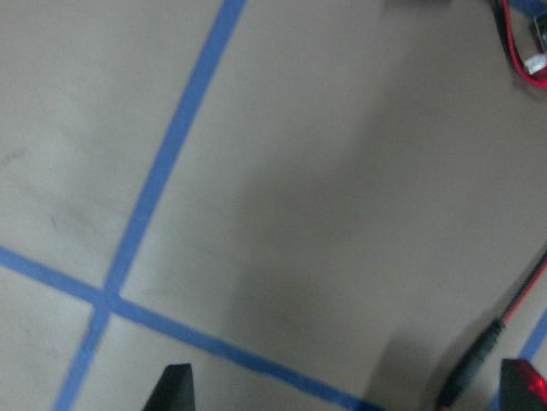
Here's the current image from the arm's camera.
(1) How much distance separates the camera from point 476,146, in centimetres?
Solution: 26.9 cm
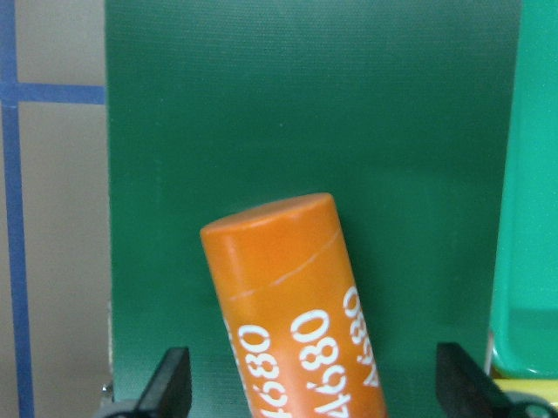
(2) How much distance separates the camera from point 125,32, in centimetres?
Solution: 14.9 cm
